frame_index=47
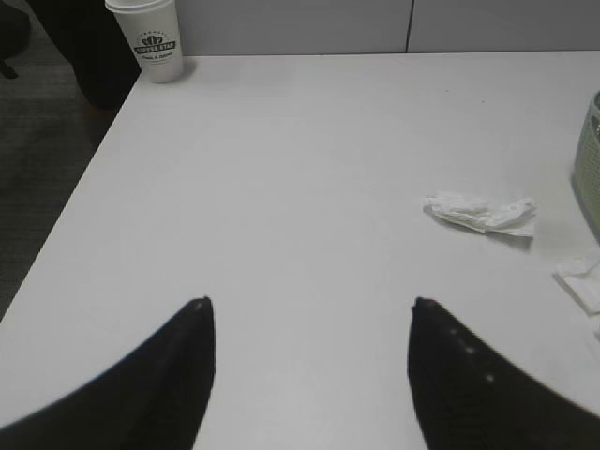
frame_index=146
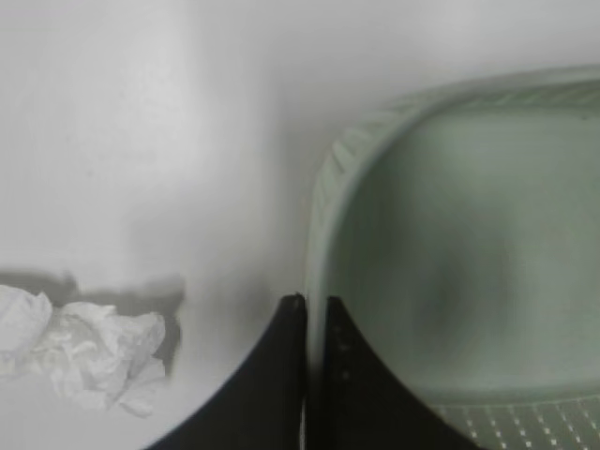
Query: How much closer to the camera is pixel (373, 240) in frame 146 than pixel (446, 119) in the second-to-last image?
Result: 41.5 centimeters.
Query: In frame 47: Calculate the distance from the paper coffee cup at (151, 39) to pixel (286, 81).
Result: 18.5 centimeters.
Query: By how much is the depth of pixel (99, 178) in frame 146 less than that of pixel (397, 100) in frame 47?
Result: 44.9 centimeters.
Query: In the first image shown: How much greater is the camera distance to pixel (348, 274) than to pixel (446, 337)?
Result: 32.8 centimeters.
